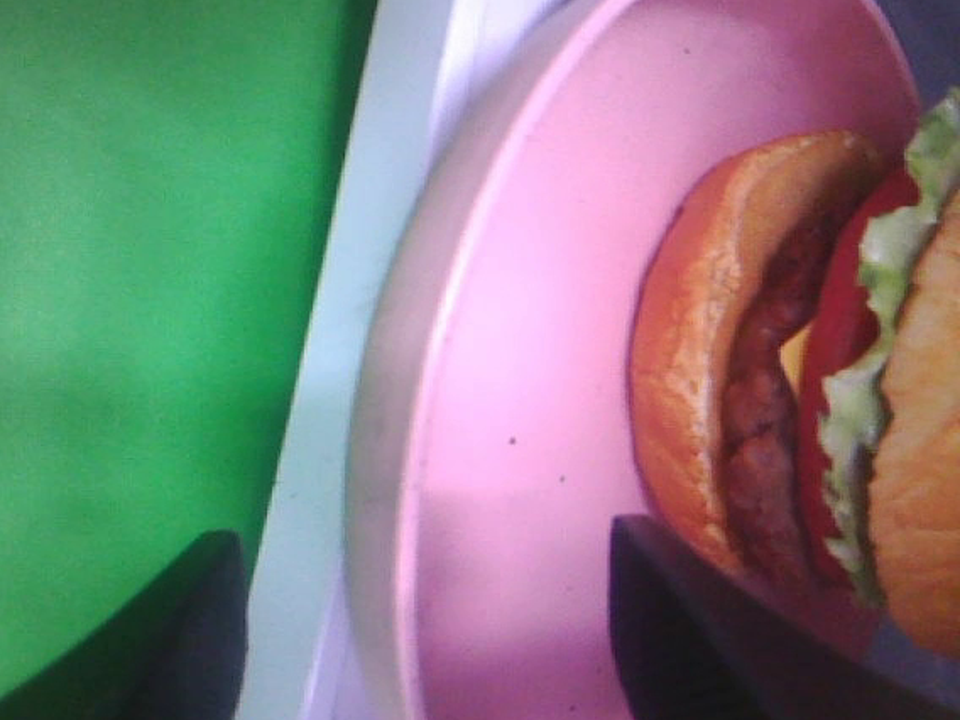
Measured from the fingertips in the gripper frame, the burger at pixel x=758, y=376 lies 7.4 centimeters to the right, 0.4 centimeters up and 6.7 centimeters forward.
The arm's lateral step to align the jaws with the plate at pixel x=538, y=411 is 2.7 centimeters to the right.
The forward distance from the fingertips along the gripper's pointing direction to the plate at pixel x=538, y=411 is 6.9 centimeters.
